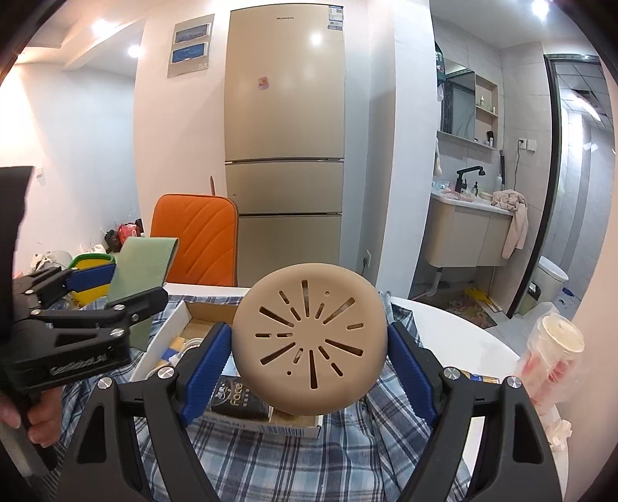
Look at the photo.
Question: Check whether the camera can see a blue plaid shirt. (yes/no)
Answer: Yes.

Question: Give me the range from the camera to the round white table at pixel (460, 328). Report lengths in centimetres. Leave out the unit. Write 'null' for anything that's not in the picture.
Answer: 37.7

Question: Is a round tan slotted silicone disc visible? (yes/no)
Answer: Yes.

